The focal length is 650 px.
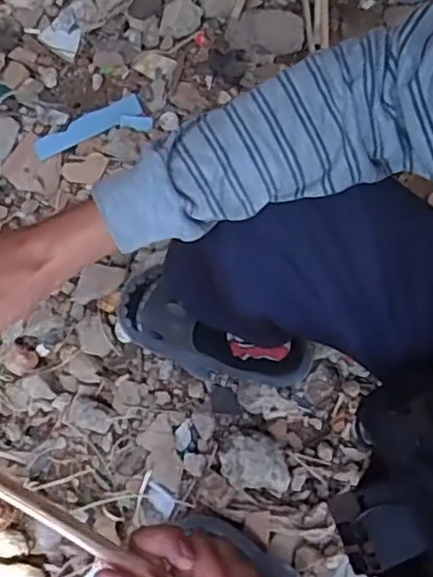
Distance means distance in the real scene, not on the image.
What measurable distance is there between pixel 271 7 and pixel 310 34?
99 millimetres

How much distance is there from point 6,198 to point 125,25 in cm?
39.3

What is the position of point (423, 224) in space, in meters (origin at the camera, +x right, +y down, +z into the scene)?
(0.182, -0.056, 0.563)

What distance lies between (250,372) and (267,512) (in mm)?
204

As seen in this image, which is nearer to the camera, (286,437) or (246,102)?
(246,102)

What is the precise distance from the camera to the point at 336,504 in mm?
524

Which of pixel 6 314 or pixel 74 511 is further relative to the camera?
pixel 74 511

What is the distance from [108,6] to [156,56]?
0.15 meters

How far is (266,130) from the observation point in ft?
1.38

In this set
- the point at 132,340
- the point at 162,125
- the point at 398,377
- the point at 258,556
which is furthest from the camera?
the point at 162,125

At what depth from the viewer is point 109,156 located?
1.12 metres

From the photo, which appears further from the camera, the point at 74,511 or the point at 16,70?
the point at 16,70

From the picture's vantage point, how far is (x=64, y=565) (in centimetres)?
98.5

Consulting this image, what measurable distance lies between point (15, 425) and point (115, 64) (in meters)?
0.65

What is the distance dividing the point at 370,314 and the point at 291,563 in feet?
1.84

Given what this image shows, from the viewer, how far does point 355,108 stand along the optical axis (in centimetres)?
41.2

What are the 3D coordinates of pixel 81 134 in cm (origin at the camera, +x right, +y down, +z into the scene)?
(-23.9, -27.4, 112.9)

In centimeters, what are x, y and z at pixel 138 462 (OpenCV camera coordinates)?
(-11.7, 26.0, 100.2)

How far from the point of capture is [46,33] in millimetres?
1189

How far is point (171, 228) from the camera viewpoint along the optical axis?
0.44 m

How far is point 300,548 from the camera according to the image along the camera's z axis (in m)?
0.96

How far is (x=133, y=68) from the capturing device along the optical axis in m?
1.17

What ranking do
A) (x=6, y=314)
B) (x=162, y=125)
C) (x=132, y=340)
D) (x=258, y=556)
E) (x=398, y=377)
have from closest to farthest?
(x=6, y=314)
(x=398, y=377)
(x=258, y=556)
(x=132, y=340)
(x=162, y=125)
